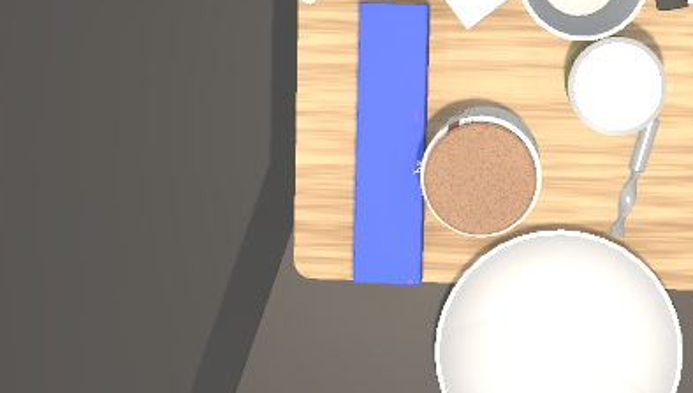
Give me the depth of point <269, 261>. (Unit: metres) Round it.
2.1
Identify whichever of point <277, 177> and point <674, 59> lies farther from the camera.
point <277, 177>
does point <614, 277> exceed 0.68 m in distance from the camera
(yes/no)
yes
